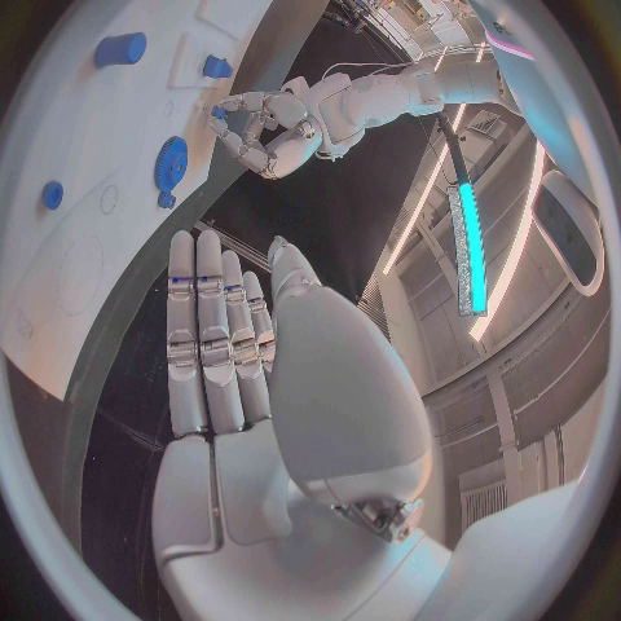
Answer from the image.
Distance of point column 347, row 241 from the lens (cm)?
Estimated at 105.6 centimetres.

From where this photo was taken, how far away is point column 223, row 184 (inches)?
Its depth is about 17.2 inches.

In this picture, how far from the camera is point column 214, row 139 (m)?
Close to 0.242 metres.

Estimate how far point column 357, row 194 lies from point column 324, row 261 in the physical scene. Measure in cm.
They're about 40.4 centimetres apart.

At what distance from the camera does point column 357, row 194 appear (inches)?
Roughly 36.1 inches from the viewpoint.

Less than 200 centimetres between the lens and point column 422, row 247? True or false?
false

